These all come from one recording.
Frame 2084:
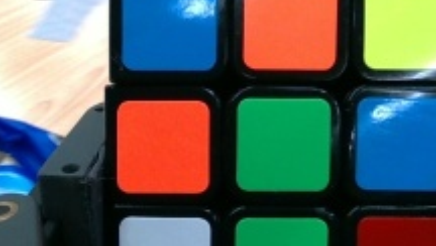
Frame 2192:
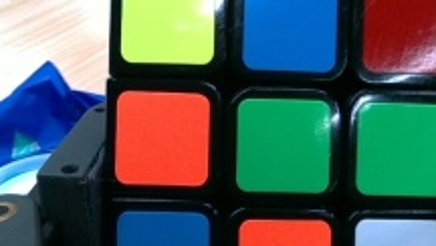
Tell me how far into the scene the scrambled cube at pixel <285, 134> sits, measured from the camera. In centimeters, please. 7.7
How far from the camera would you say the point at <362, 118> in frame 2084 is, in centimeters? 7.4
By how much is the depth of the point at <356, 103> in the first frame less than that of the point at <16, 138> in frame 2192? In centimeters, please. 16.8
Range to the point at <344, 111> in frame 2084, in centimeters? 7.4
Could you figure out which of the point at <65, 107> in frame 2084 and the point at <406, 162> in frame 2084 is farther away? point at <65, 107> in frame 2084
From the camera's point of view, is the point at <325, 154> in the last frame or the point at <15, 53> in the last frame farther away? point at <15, 53> in the last frame
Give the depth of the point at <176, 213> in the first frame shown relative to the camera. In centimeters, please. 7.5
